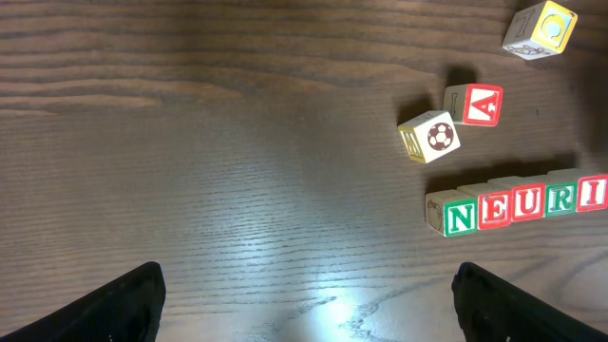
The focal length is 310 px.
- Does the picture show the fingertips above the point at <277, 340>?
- yes
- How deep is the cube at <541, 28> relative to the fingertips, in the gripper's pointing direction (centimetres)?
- 18.1 cm
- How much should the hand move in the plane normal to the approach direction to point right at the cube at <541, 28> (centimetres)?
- right 17.6 cm / up 6.8 cm
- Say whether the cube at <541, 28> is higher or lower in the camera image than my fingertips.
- higher
